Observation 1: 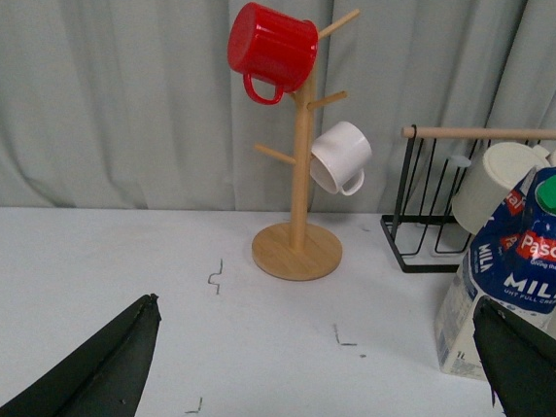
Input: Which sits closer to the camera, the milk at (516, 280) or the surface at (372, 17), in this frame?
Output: milk at (516, 280)
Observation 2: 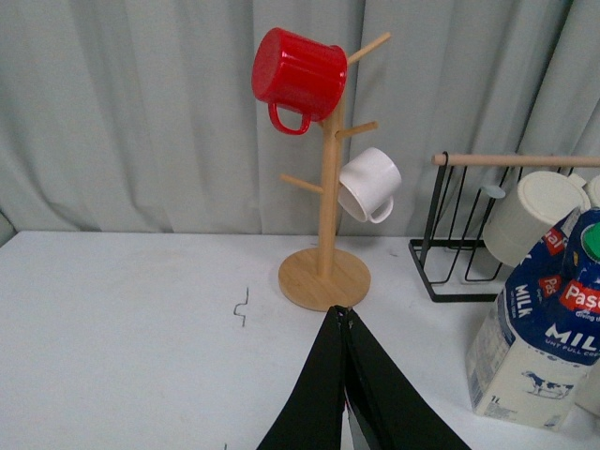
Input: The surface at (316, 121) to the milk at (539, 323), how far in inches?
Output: 10.3
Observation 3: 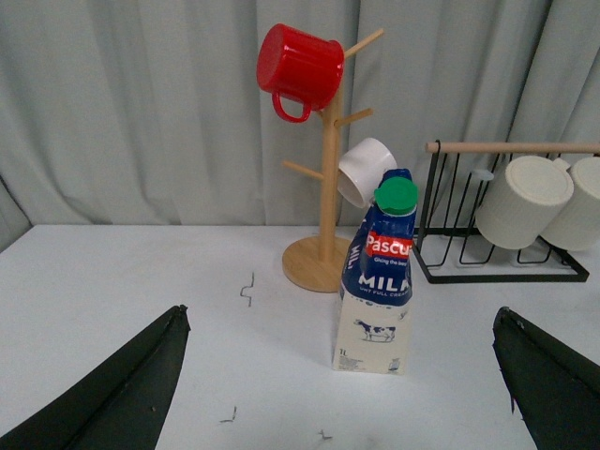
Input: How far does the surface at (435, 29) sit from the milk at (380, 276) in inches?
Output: 13.4
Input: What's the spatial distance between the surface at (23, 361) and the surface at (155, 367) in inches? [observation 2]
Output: 5.7
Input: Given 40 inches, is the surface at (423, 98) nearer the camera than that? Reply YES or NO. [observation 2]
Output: YES.
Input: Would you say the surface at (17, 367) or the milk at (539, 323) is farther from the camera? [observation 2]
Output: surface at (17, 367)
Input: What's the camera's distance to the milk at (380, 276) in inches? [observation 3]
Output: 11.8
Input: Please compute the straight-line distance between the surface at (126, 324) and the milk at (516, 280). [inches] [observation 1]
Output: 11.8
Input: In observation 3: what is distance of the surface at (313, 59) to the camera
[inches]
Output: 14.3
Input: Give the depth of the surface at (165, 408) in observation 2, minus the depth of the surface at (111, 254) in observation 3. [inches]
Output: -8.5
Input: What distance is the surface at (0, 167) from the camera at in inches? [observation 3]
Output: 22.3
